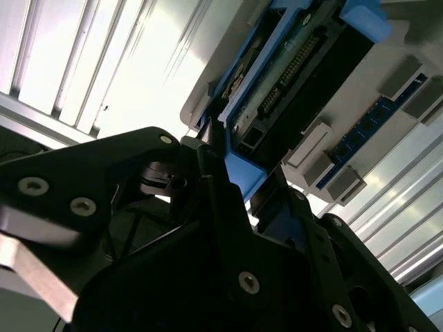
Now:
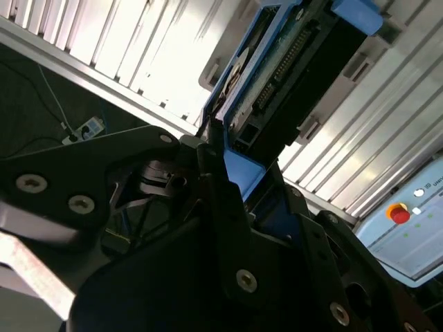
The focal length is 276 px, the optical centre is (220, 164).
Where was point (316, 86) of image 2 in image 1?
moved
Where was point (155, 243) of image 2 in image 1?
on the gripper
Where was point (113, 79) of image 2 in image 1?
[49, 115]
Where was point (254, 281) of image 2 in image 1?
on the gripper
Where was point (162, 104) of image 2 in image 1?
hidden
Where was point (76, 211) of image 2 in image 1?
on the gripper
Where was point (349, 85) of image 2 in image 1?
[407, 121]
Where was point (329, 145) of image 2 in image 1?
[369, 200]
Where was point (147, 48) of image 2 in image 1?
[98, 69]
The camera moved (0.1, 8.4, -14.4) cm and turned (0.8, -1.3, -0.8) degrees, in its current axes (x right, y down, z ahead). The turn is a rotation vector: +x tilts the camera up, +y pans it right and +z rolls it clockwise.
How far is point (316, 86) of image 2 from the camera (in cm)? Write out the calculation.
In image 1: it moved, so can't triangulate
Depth: about 10.6 cm
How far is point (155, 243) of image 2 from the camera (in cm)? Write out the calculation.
In image 1: it moves with the camera, so can't triangulate
Depth: about 7.1 cm
